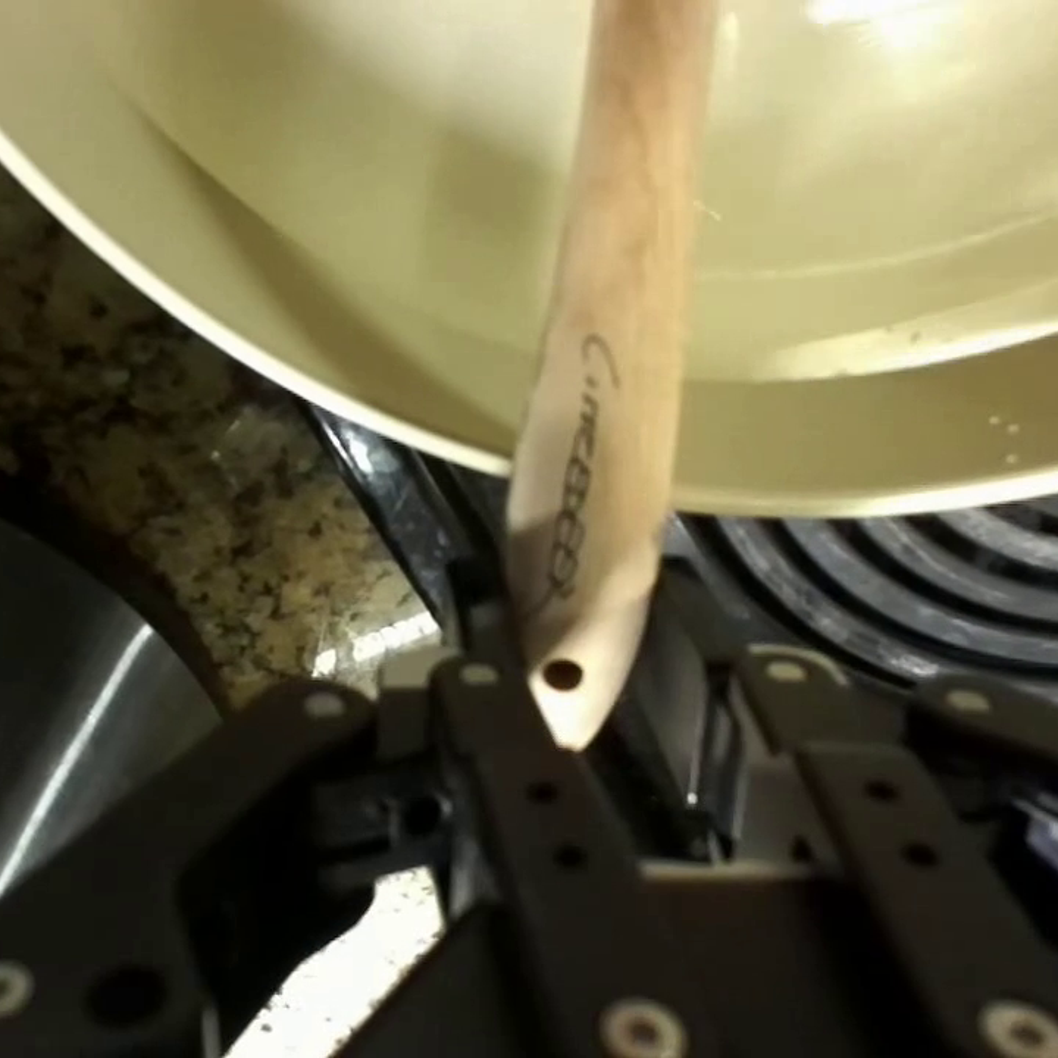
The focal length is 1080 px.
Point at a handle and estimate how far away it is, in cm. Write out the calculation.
Location: (594, 453)
Edge pixels: (541, 364), (679, 377)
Apparent span = √((679 − 541)² + (377 − 364)²) = 139 px
Real span ≈ 1.9 cm
Distance from the camera = focal length × real span ÷ apparent span = 1080 × 1.9 ÷ 139 = 14.8 cm
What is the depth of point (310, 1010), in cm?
43.7
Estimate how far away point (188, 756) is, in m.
0.111
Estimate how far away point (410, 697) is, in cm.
12.6
